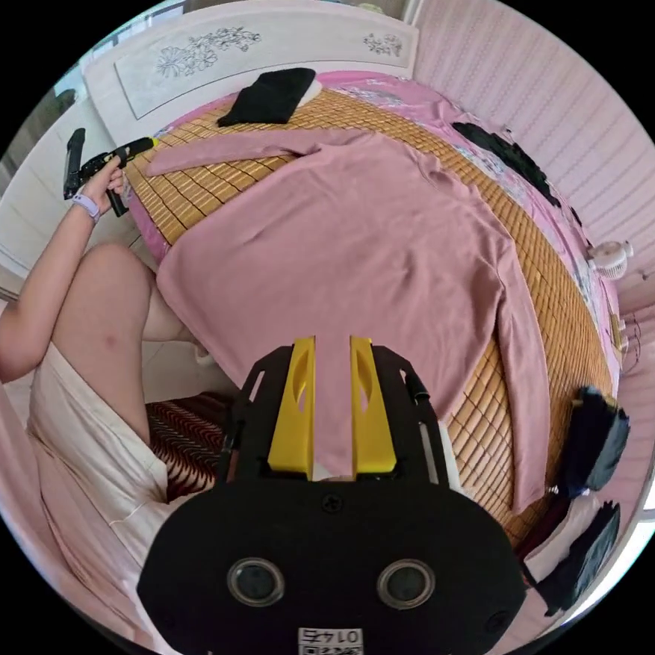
Which of the spot at pixel (328, 449) or the spot at pixel (396, 441) is the shorter distance from the camera?
[A] the spot at pixel (328, 449)
[B] the spot at pixel (396, 441)
=> [B] the spot at pixel (396, 441)
What's the straight distance from the spot at pixel (487, 352) over to the spot at pixel (384, 180)?
[A] 44.7cm
[B] 470.4cm
[C] 98.0cm
[D] 214.7cm
=> [A] 44.7cm
The spot at pixel (480, 200) or the spot at pixel (319, 288): which one is nearer the camera?
[A] the spot at pixel (319, 288)
[B] the spot at pixel (480, 200)
=> [A] the spot at pixel (319, 288)
Could you estimate how far the spot at pixel (384, 180) is from the camera?
[A] 81.3cm
[B] 41.7cm
=> [B] 41.7cm
Tell me the distance between the camera and the spot at pixel (487, 352).
[A] 17.1cm
[B] 34.7cm
[C] 70.4cm
[D] 8.4cm
=> [B] 34.7cm
What's the straight distance from the spot at pixel (480, 200) over to the spot at pixel (319, 288)?
[A] 107.7cm
[B] 219.3cm
[C] 52.9cm
=> [C] 52.9cm
Estimate the camera's range to the spot at pixel (473, 186).
[A] 75.2cm
[B] 42.9cm
=> [B] 42.9cm
